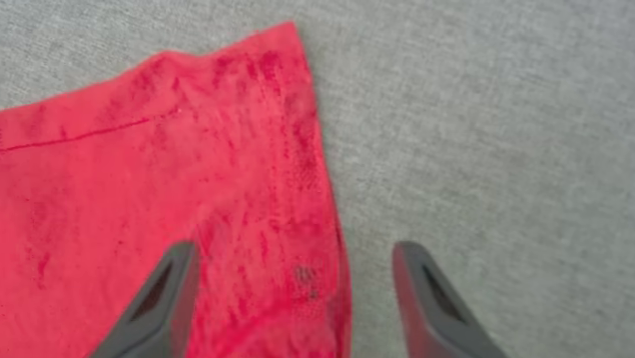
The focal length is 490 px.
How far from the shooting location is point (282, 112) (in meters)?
0.17

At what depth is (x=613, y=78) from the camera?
0.18m

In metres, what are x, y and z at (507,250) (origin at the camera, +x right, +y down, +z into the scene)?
(0.063, 0.024, 0.166)

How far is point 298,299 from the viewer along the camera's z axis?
15.6cm

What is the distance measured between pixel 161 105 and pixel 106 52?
31 millimetres

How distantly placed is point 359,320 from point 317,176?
0.166 ft

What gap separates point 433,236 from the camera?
6.53 inches

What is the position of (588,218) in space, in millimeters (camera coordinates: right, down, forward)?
(91, 13, 169)

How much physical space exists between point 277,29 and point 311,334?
4.05 inches

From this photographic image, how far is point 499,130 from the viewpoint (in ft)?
0.56

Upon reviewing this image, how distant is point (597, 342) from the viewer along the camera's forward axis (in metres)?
0.16

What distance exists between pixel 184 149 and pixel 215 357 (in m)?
0.07

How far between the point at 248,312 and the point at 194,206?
40mm

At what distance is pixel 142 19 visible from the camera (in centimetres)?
17.5

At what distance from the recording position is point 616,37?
179 millimetres

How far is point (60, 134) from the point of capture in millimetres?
163

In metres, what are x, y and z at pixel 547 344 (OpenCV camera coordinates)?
(0.077, 0.055, 0.163)

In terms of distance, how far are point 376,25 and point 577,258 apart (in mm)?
105
